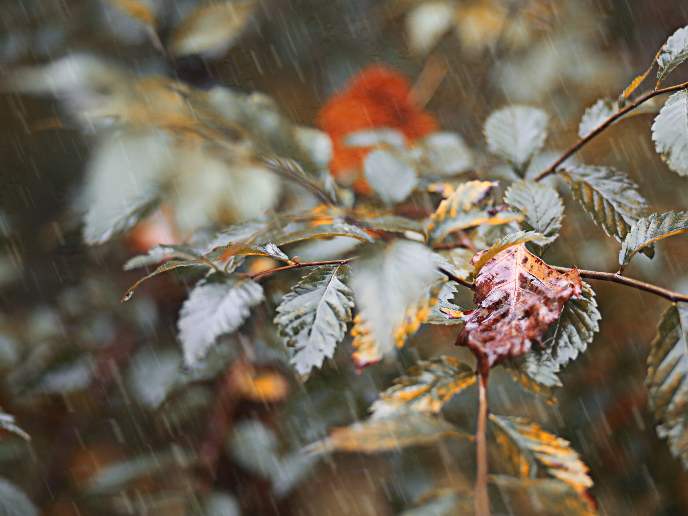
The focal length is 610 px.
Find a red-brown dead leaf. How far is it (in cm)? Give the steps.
Position in the image: (513, 305)
Edge pixels: (474, 354), (547, 264)
Size in the image = sqrt((547 - 474)^2 + (354 - 264)^2) = 116 px
True size ≈ 3.6 cm
Depth = focal length * true size / size in the image = 610 * 3.6 / 116 = 18.9 cm
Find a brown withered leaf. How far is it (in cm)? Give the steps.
Position in the image: (387, 433)
Edge pixels: (304, 448), (469, 435)
Size in the image = sqrt((469 - 304)^2 + (448 - 435)^2) = 166 px
True size ≈ 5.0 cm
Depth = focal length * true size / size in the image = 610 * 5.0 / 166 = 18.4 cm
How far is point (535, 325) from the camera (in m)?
0.183
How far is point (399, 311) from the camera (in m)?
0.152
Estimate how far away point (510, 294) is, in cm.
18.9
